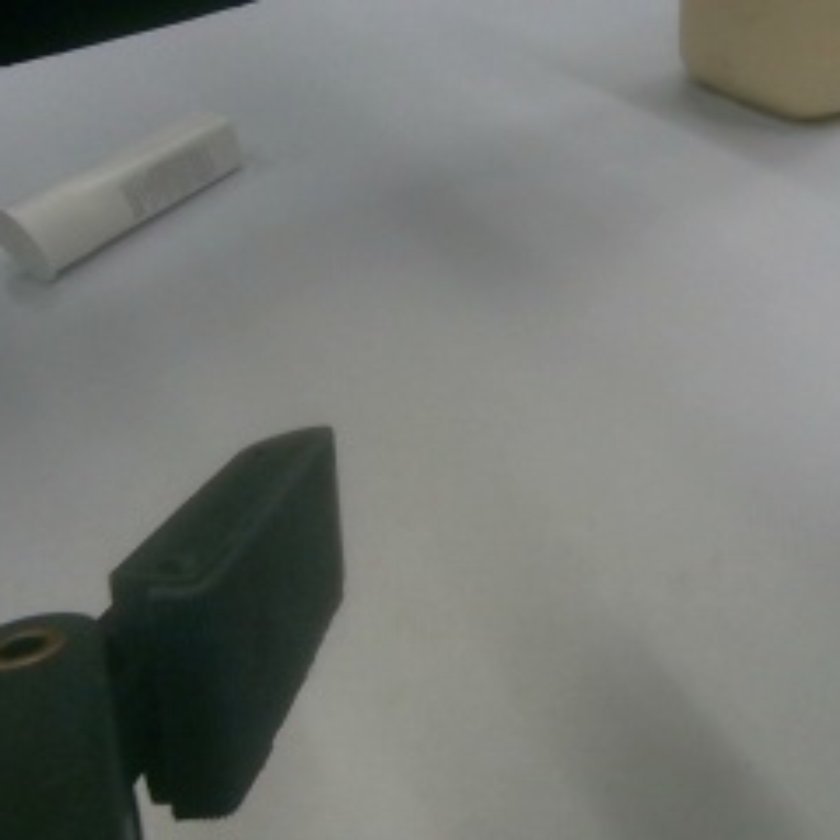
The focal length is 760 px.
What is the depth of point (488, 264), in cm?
24.5
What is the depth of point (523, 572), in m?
0.17
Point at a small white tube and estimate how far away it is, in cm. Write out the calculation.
Location: (68, 218)
Edges: (8, 249), (237, 145)
Apparent size = √((237 - 8)² + (249 - 145)²) = 252 px
Real size ≈ 8.9 cm
Depth = focal length · real size / apparent size = 760 · 8.9 / 252 = 26.8 cm
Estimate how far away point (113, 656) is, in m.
0.06
